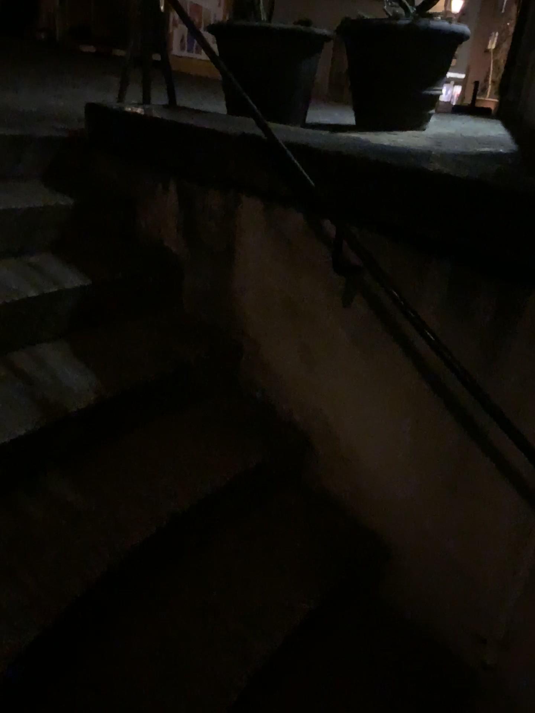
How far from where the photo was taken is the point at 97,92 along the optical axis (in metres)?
4.12

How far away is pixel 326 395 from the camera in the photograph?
1691mm

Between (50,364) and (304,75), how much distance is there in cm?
152

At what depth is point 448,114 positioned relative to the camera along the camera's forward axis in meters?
3.38

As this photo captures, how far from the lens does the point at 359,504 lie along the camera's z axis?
1.70 m

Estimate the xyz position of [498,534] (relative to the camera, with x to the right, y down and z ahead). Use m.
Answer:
(0.54, 0.43, 1.39)

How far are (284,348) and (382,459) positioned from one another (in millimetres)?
432

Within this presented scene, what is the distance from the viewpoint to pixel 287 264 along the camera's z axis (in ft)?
5.54

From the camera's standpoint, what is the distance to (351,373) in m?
1.60

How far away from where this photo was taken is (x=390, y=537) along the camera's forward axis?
5.38 ft

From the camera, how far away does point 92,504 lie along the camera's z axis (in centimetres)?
140

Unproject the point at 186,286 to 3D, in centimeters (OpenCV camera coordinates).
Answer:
(-28, -22, 207)

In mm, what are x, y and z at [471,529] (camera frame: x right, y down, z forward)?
(496, 438, 1441)

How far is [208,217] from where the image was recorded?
1.91 m
